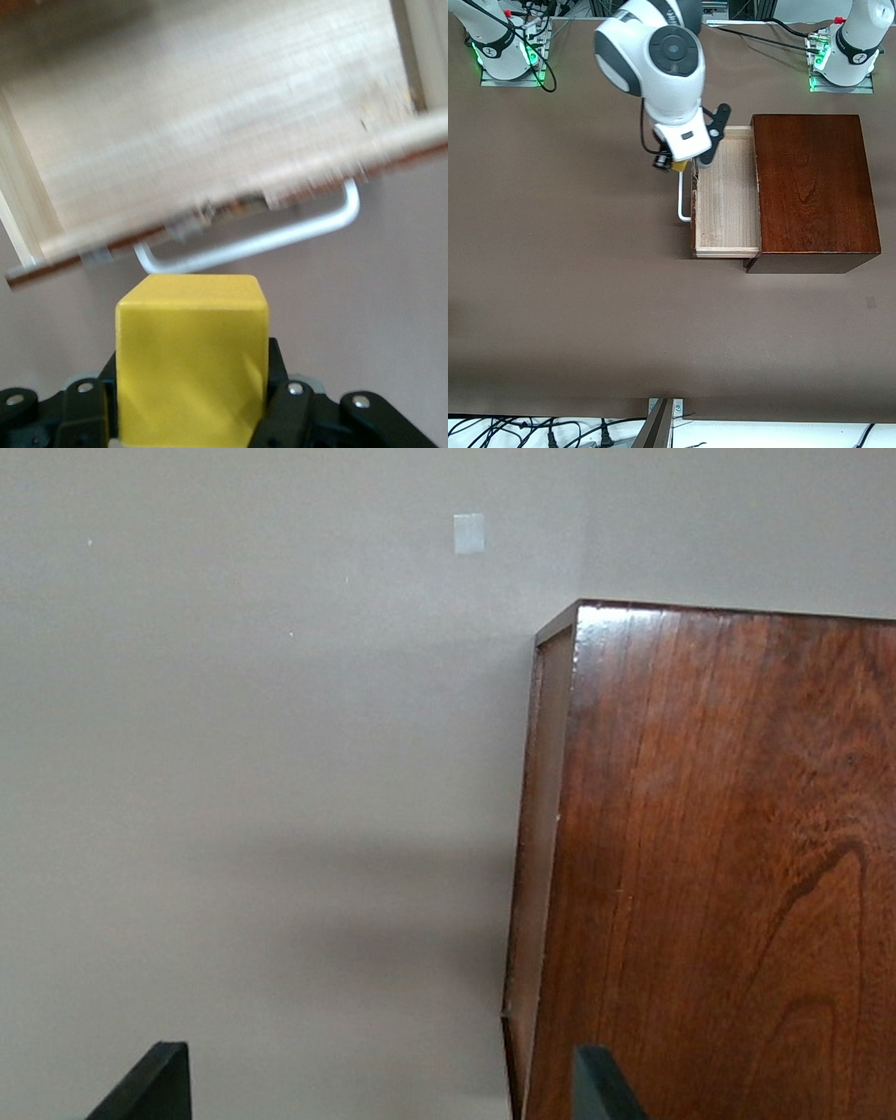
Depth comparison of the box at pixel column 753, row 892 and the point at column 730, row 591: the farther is the point at column 730, row 591.
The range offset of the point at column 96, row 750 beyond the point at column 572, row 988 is 19.9 cm.
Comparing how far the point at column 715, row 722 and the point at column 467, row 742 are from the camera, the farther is the point at column 467, row 742.
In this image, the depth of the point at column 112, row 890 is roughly 57.7 cm.
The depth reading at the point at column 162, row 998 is 59.1 cm.
